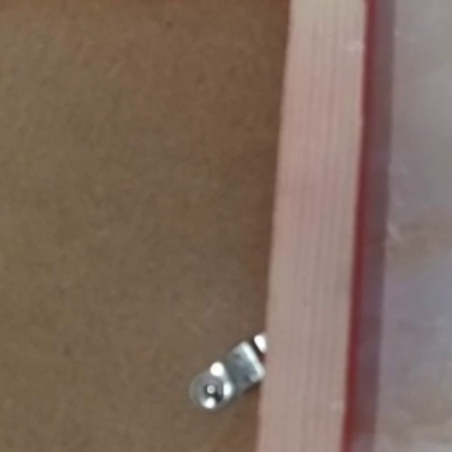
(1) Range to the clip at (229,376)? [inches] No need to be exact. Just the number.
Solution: 6
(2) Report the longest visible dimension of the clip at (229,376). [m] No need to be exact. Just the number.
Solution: 0.02
